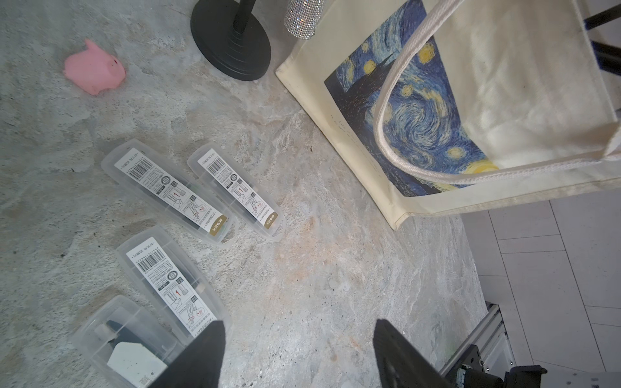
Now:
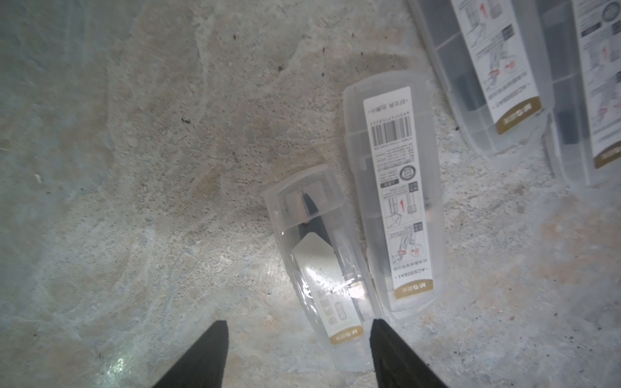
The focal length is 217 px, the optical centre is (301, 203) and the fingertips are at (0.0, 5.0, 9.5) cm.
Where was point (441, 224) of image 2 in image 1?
[212, 288]
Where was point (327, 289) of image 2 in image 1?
[148, 374]
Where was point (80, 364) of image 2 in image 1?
out of view
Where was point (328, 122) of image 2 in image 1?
[113, 269]
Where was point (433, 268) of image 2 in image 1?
[217, 315]
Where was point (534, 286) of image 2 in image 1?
[290, 289]
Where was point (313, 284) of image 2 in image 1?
[135, 378]
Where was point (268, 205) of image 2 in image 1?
[79, 345]
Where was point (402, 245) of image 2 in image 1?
[189, 314]
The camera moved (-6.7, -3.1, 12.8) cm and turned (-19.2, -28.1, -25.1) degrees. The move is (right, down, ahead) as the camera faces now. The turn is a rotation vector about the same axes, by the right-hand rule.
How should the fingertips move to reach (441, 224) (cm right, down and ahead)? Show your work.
In image 1: (212, 288)
Lens distortion: small
With the camera's turn undone = (212, 288) rotated by (19.2, 28.1, 25.1) degrees = (314, 191)
Disparity in x = 314 - 441 = -127 px
Pixels from centre = 314 - 301 = 13 px
Depth = (focal length × move right - pixels from centre × move ahead) / disparity = (217 × (-6.7) - 13 × 12.8) / (-127) = (-1453.9 - 166.4) / (-127) = -1620.3 / (-127) = 12.8 cm
Right of the camera = (x - centre x) × depth / focal length = (441 - 301) × 12.8 / 217 = 8.3 cm
Down from the camera = (y - centre y) × depth / focal length = (224 - 203) × 12.8 / 217 = 1.2 cm
From the fingertips = (right, down, depth) - fingertips = (8.3, 1.2, 12.8) - (0.0, 5.0, 9.5) = (8.3, -3.8, 3.3) cm
Between the fingers? no
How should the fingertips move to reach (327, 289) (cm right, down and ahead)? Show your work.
In image 1: (148, 374)
Lens distortion: small
With the camera's turn undone = (148, 374) rotated by (19.2, 28.1, 25.1) degrees = (256, 223)
Disparity in x = 256 - 327 = -71 px
Pixels from centre = 256 - 301 = -45 px
Depth = (focal length × move right - pixels from centre × move ahead) / disparity = (217 × (-6.7) - (-45) × 12.8) / (-71) = (-1453.9 - (-576)) / (-71) = -877.9 / (-71) = 12.4 cm
Right of the camera ≈ 1.5 cm
Down from the camera ≈ 4.6 cm
From the fingertips = (right, down, depth) - fingertips = (1.5, 4.6, 12.4) - (0.0, 5.0, 9.5) = (1.5, -0.4, 2.9) cm
Between the fingers? no
